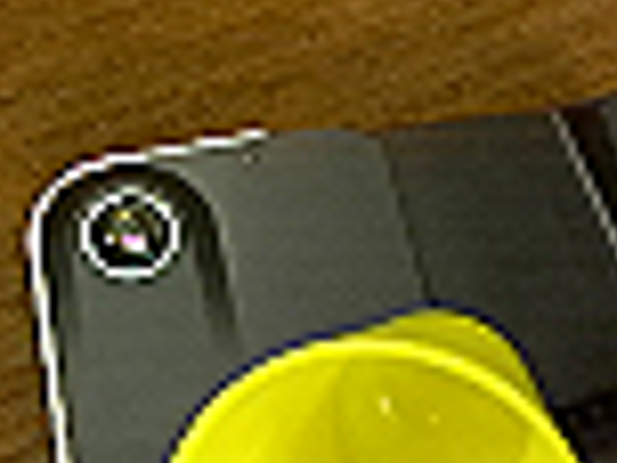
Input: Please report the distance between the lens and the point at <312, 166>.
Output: ~52.0 centimetres
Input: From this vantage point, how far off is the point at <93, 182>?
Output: ~49.2 centimetres
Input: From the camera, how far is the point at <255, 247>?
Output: ~48.5 centimetres
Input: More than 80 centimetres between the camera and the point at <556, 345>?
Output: no
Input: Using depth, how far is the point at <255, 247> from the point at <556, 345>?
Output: ~22.8 centimetres
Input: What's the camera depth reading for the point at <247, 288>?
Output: ~47.5 centimetres
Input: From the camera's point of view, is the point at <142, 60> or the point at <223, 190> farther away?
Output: the point at <142, 60>
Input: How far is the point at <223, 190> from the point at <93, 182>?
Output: ~7.7 centimetres
